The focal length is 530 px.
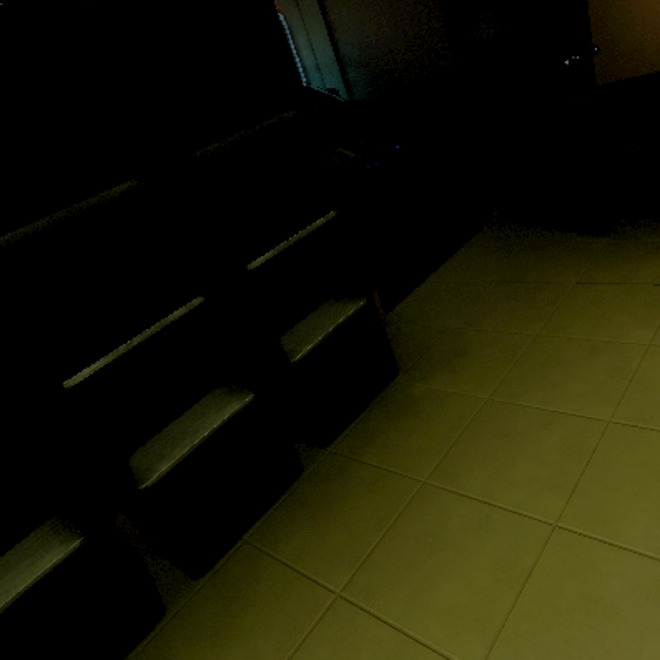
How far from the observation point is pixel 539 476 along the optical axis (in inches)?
68.5

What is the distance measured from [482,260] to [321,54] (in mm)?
4533

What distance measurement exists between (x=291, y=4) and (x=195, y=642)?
6.99 m

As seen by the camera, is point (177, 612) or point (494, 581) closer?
point (494, 581)

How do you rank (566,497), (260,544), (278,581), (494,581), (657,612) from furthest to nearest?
(260,544) > (278,581) > (566,497) > (494,581) > (657,612)

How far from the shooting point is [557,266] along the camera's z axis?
117 inches

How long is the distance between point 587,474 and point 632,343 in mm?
775

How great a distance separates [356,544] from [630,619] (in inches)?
33.8

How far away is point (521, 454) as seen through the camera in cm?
186

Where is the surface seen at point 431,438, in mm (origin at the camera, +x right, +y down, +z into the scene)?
(422, 442, 2115)

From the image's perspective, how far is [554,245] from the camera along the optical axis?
323cm

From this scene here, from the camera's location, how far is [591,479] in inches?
64.9

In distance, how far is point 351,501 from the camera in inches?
78.0

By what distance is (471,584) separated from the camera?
150 cm

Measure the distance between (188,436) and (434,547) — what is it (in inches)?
36.4

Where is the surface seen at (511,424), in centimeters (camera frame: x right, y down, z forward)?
(72, 37, 201)

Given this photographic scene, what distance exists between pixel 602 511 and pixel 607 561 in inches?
6.9

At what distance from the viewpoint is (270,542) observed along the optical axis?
196cm

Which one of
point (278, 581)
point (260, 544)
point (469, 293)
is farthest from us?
point (469, 293)

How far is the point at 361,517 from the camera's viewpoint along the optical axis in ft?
6.20

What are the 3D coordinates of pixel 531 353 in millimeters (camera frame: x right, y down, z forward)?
(932, 110, 2355)

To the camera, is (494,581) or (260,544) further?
(260,544)

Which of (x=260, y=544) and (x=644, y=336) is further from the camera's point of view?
(x=644, y=336)
